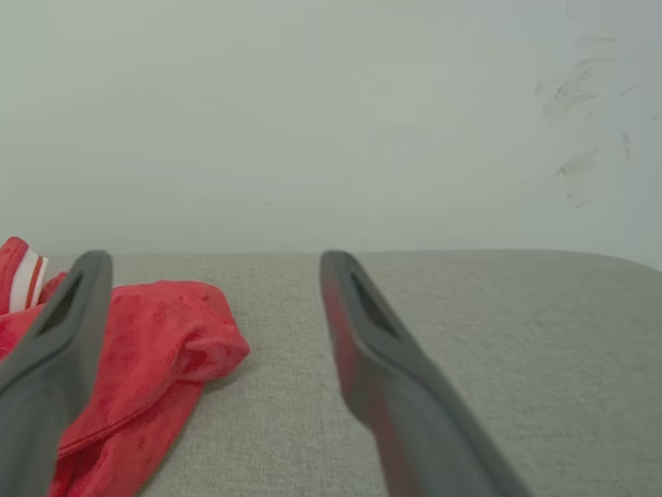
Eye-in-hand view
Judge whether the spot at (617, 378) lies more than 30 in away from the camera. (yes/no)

no

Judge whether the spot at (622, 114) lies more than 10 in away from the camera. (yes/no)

yes

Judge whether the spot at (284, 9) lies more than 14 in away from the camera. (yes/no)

yes

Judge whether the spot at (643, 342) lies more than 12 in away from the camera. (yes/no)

yes

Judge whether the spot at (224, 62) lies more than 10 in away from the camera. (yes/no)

yes

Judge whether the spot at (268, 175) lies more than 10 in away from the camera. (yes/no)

yes

